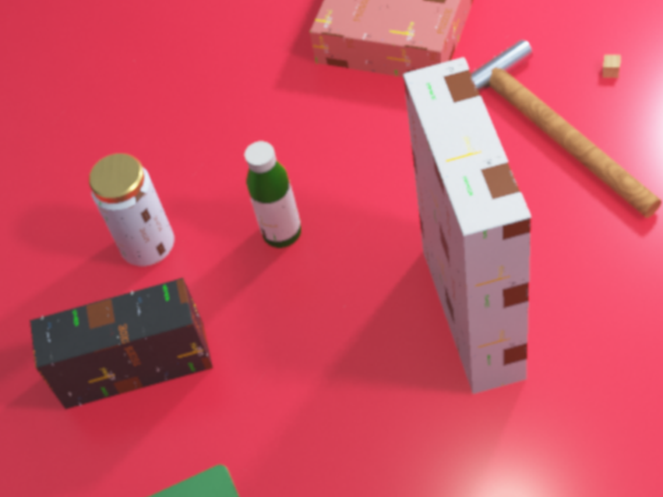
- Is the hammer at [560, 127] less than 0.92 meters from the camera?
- nope
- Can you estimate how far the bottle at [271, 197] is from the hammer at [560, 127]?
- 0.34 meters
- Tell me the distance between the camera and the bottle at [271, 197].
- 1.25 meters
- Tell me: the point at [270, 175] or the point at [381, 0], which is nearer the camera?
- the point at [270, 175]
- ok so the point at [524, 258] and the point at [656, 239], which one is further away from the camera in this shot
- the point at [656, 239]
